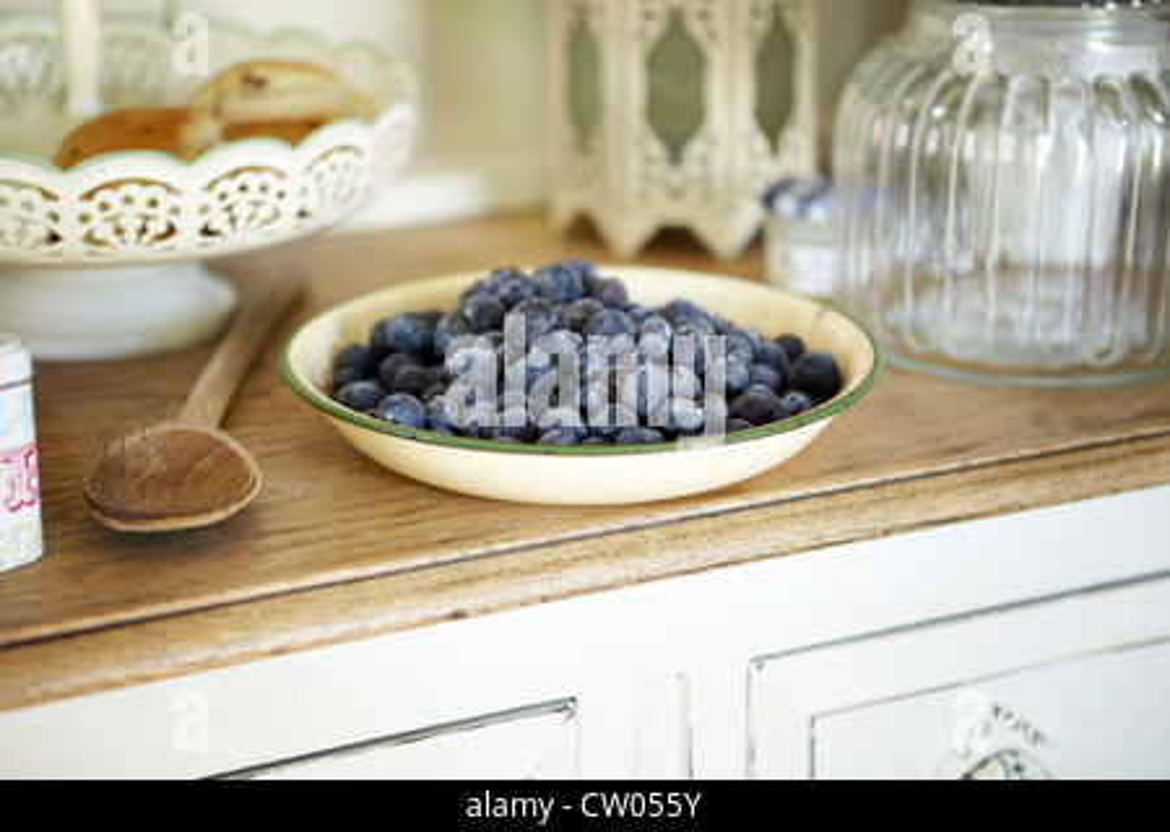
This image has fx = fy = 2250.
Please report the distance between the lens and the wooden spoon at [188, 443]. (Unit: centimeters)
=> Around 78.6 centimeters.
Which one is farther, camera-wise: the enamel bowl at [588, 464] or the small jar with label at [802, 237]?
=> The small jar with label is the farther one.
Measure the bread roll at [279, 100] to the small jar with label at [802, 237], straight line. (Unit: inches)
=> Roughly 9.4 inches.
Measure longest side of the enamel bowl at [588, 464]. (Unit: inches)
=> It comes to about 7.7 inches.
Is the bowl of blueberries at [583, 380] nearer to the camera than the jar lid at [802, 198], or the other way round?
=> That's the bowl of blueberries.
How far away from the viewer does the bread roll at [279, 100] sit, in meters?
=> About 0.979 meters from the camera.
